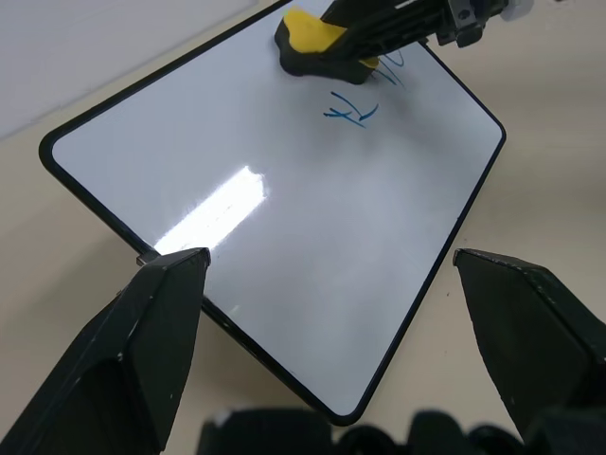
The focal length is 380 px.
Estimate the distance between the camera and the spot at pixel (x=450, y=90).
31.3 centimeters
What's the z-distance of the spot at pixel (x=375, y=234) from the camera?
22.5 centimeters
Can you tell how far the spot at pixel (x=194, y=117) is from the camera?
19.5 centimeters
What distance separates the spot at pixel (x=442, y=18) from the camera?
20.6 centimeters
